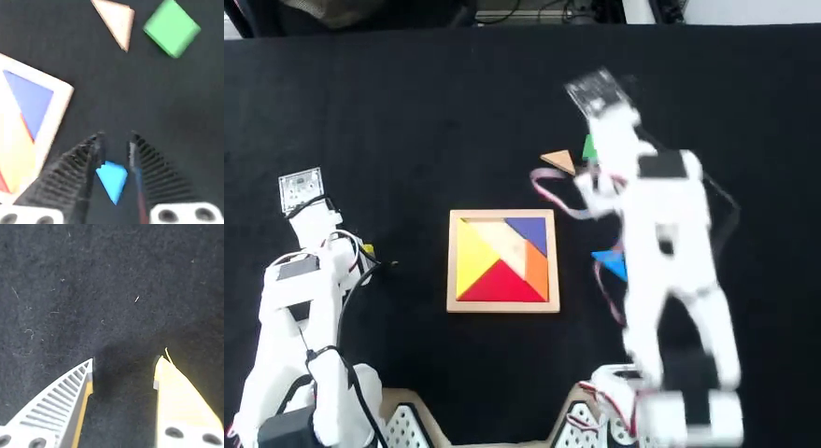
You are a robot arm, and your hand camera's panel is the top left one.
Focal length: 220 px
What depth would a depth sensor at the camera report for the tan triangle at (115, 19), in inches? 8.1 in from the camera.
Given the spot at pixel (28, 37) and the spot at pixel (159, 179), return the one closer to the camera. The spot at pixel (159, 179).
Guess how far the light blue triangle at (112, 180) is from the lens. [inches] 8.4 in from the camera.
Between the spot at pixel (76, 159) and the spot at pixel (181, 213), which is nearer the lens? The spot at pixel (181, 213) is closest.
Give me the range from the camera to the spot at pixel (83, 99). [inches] Close to 8.3 in.
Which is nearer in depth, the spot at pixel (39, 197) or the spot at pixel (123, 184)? Looks like the spot at pixel (39, 197).
